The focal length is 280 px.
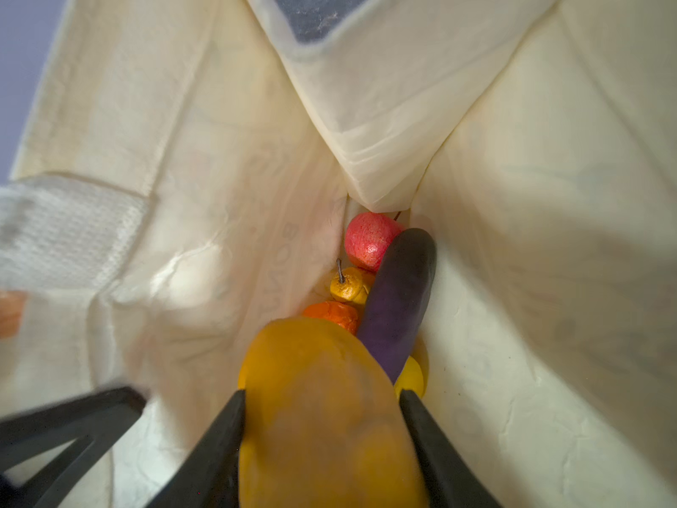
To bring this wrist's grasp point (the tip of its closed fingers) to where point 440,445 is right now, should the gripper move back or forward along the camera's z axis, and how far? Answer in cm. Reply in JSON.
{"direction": "back", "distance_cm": 2.4}

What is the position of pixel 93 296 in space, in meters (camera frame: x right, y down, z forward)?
(-0.089, 0.014, 0.099)

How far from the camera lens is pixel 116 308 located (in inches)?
4.32

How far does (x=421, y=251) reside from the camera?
0.788 feet

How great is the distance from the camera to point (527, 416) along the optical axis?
0.172 metres

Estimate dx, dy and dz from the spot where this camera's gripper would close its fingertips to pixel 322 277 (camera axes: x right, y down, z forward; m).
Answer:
(-0.010, -0.026, 0.189)

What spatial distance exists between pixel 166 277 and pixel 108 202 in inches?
1.70

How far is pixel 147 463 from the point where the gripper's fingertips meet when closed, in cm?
8.8

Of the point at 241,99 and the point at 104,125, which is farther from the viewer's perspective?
the point at 241,99

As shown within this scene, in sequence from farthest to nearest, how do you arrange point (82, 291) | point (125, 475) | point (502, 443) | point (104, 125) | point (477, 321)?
point (477, 321)
point (502, 443)
point (125, 475)
point (82, 291)
point (104, 125)

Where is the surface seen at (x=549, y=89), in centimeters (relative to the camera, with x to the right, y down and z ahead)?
(5.3, -3.9, 7.4)

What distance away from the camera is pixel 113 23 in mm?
65

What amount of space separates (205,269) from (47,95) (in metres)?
0.077

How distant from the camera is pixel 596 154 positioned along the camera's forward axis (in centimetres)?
7.5

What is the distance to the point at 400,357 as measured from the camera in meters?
0.214

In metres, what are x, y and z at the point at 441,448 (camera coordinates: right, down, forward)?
(0.025, 0.044, 0.071)

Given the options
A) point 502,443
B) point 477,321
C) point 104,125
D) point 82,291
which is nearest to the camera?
point 104,125

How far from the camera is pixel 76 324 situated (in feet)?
0.322

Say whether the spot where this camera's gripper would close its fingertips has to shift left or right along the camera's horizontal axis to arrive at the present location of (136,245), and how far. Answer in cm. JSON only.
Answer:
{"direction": "left", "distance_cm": 6.5}

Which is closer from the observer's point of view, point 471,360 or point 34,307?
point 34,307

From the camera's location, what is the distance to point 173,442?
12.5cm

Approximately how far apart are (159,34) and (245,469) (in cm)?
10.9

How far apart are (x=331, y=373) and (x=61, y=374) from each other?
0.098m

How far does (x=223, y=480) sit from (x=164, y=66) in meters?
0.102

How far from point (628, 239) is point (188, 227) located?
140 millimetres

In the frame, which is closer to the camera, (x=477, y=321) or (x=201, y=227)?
(x=201, y=227)

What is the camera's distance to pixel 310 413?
2.93 inches
